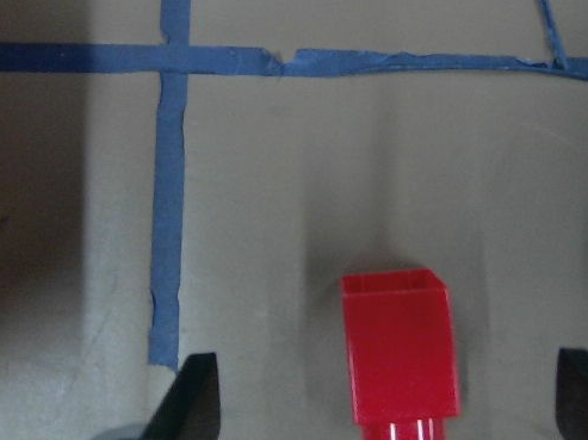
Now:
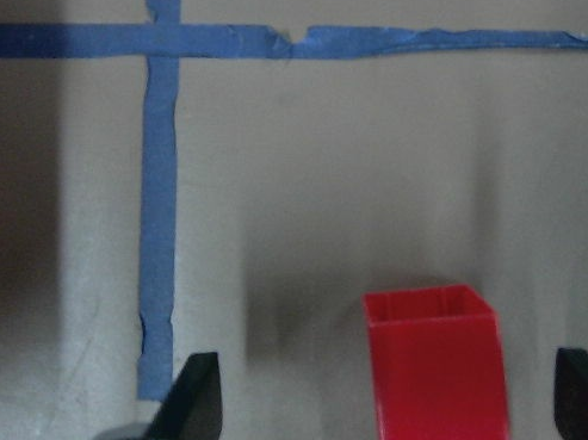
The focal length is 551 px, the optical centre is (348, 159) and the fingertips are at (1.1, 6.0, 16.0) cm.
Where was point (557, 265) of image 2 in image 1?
[506, 253]
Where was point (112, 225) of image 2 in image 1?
[129, 215]
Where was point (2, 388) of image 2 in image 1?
[32, 353]
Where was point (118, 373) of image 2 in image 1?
[132, 341]
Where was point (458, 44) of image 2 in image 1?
[422, 66]
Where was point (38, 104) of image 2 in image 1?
[68, 111]
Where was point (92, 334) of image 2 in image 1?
[110, 307]
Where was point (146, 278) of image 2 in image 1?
[157, 260]
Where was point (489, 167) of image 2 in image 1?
[448, 169]
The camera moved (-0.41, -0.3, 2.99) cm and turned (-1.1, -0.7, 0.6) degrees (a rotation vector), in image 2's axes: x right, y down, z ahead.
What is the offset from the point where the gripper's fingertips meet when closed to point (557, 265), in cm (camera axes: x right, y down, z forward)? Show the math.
Same point in image 1: (506, 253)
Lens distortion: small
Corrected for the turn = (506, 253) rotated by (1.1, 0.7, -0.6) degrees = (514, 241)
Shift in x = 514 - 557 = -43 px
Pixels from centre = 514 - 348 = 166 px
Depth = (focal length * move right - pixels from centre * move ahead) / shift = (551 * (-0.41) - 166 * 2.99) / (-43) = (-225.91 - 496.34) / (-43) = -722.25 / (-43) = 16.8 cm
Right of the camera = (x - centre x) * depth / focal length = (557 - 348) * 16.8 / 551 = 6.4 cm
Down from the camera = (y - centre y) * depth / focal length = (265 - 159) * 16.8 / 551 = 3.2 cm
Offset = (right, down, depth) - fingertips = (6.4, 3.2, 16.8) - (1.1, 6.0, 16.0) = (5.3, -2.8, 0.8) cm
Would closing now pinch that exact spot? no
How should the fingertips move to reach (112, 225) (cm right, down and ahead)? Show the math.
Same point in image 1: (129, 215)
Lens distortion: small
Corrected for the turn = (129, 215) rotated by (1.1, 0.7, -0.6) degrees = (138, 206)
Shift in x = 138 - 112 = 26 px
Pixels from centre = 138 - 348 = -210 px
Depth = (focal length * move right - pixels from centre * move ahead) / shift = (551 * (-0.41) - (-210) * 2.99) / 26 = (-225.91 - (-627.9)) / 26 = 401.99 / 26 = 15.5 cm
Right of the camera = (x - centre x) * depth / focal length = (112 - 348) * 15.5 / 551 = -6.6 cm
Down from the camera = (y - centre y) * depth / focal length = (225 - 159) * 15.5 / 551 = 1.9 cm
Offset = (right, down, depth) - fingertips = (-6.6, 1.9, 15.5) - (1.1, 6.0, 16.0) = (-7.7, -4.1, -0.5) cm
Would closing now pinch that exact spot? no
